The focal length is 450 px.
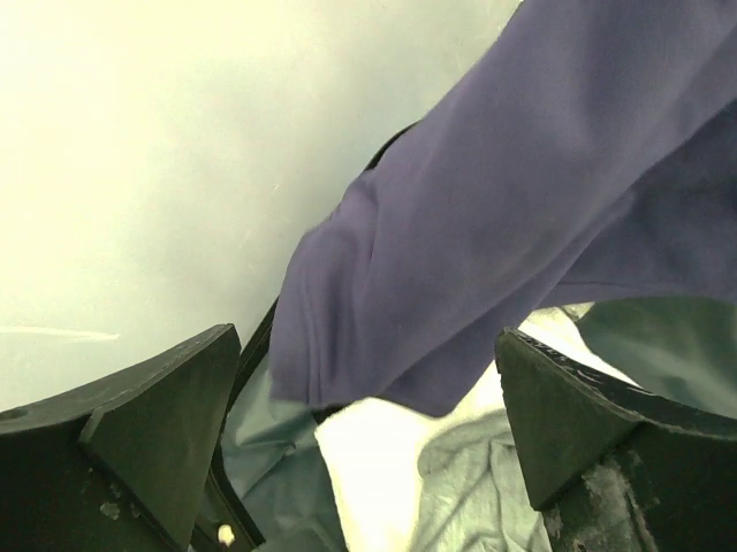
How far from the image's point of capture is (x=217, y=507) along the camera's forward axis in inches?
15.69

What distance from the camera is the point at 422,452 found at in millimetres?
316

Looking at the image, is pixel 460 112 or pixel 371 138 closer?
pixel 460 112

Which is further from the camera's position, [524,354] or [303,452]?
[303,452]

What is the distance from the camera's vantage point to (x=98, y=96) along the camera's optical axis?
10.59 inches

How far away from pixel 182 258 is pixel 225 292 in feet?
0.190

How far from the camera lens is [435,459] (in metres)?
0.300

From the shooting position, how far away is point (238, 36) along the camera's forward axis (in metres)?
0.313

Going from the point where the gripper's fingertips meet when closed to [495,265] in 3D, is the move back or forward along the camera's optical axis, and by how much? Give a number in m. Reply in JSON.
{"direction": "forward", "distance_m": 0.043}

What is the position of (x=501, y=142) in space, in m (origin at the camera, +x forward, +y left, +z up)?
(0.164, -0.048, 0.051)

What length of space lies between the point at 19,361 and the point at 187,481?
275mm

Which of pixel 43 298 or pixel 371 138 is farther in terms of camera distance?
pixel 371 138

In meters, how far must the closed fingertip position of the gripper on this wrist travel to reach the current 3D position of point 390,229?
0.072

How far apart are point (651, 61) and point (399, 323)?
0.473ft

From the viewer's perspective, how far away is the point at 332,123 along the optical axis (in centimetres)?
40.9

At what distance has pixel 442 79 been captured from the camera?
1.632 ft

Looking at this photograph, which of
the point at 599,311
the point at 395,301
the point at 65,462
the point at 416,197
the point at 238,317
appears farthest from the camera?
the point at 238,317

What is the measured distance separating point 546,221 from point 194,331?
326mm

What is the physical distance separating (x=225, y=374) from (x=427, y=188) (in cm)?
10.7

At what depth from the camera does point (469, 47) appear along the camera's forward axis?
19.92 inches

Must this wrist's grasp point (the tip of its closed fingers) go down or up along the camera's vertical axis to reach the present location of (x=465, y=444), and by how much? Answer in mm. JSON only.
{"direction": "down", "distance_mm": 90}

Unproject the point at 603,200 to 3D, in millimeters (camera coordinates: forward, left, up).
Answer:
(172, -90, 31)

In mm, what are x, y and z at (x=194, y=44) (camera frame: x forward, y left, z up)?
(294, 117, 156)

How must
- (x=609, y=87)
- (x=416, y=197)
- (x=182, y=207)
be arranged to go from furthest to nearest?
(x=182, y=207) > (x=416, y=197) > (x=609, y=87)

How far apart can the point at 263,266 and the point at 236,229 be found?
5.2 centimetres

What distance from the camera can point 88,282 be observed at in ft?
1.030

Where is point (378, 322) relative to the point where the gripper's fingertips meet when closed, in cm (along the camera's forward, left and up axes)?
(7.9, -0.6, -0.2)
